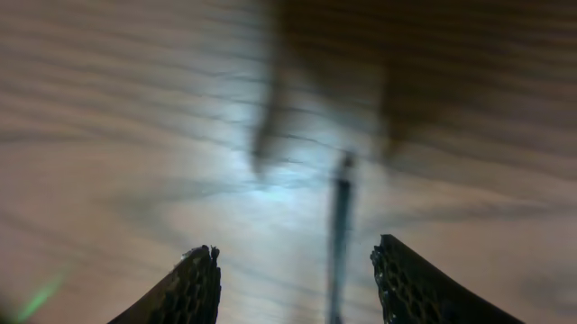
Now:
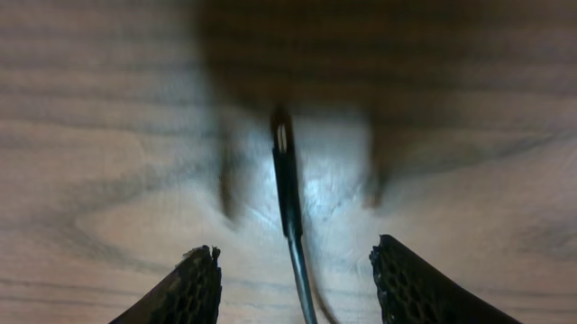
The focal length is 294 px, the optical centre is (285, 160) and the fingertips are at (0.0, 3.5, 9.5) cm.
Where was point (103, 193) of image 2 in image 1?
[180, 189]
